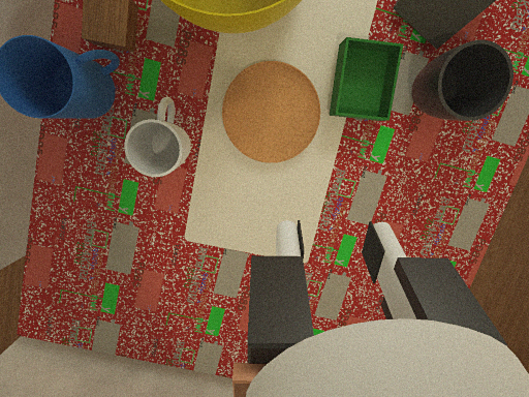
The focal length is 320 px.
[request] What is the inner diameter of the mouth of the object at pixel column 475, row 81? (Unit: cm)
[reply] 8.7
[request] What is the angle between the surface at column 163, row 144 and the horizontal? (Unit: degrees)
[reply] 0
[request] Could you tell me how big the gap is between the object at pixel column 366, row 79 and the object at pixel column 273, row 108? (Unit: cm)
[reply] 1.5
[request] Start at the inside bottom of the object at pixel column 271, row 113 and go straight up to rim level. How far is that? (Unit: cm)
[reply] 0.8
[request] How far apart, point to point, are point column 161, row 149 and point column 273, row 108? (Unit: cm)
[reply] 18.5
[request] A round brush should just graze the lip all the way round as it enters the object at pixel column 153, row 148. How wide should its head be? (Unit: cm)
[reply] 6.7
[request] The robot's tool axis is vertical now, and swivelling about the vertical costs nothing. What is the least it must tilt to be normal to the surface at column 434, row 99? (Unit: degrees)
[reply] 89
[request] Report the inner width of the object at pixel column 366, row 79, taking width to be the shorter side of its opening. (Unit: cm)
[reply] 7.3
